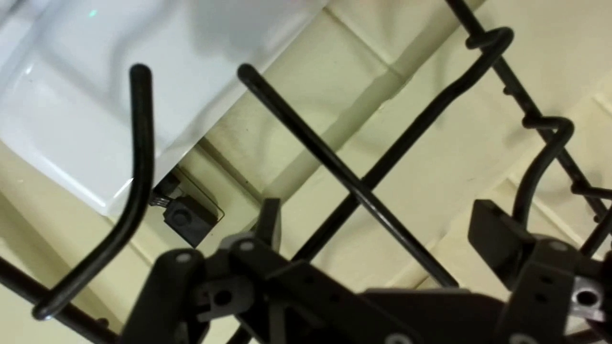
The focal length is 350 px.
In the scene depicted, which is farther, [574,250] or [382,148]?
[382,148]

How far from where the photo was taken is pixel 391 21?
0.27 metres

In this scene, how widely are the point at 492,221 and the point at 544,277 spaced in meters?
0.05

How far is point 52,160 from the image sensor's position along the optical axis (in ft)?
0.69

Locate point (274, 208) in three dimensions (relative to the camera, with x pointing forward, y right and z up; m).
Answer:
(0.145, -0.014, -0.014)

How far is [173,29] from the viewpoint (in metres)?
0.20

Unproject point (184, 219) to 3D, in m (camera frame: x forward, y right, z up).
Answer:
(0.251, -0.089, -0.033)

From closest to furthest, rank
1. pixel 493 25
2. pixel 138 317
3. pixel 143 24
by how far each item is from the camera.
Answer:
1. pixel 138 317
2. pixel 143 24
3. pixel 493 25

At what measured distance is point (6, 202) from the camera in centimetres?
30.1

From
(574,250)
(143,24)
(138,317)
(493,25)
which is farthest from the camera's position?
(493,25)

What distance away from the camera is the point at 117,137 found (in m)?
0.21

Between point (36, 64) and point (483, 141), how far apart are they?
0.29 metres

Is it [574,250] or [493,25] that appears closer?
[574,250]

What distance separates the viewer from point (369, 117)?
0.26 meters

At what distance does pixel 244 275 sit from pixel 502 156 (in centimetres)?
21.4

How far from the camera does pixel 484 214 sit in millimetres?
147

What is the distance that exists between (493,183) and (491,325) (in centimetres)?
19.0

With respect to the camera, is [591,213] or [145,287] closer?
[145,287]

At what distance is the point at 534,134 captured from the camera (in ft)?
0.81

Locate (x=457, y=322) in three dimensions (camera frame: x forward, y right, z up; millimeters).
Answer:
(85, 36, -36)

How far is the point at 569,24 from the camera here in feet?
0.80

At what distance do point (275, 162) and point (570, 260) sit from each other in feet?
0.66

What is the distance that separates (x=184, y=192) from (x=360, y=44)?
17.7 cm
